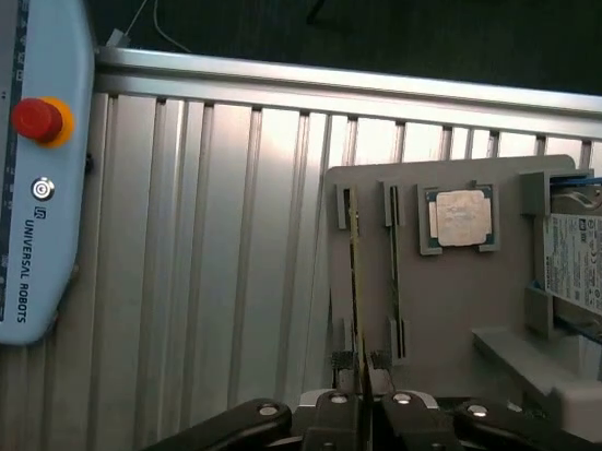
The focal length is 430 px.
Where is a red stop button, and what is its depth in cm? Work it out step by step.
Location: (37, 120)
Edges: (28, 137), (46, 102)
Apparent size = sqrt((46 - 28)**2 + (137 - 102)**2) = 39 px
True size ~ 2.7 cm
Depth = focal length * true size / apparent size = 430 * 2.7 / 39 = 29.8 cm
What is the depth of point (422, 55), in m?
1.167
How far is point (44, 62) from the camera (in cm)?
31.4
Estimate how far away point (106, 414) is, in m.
0.363
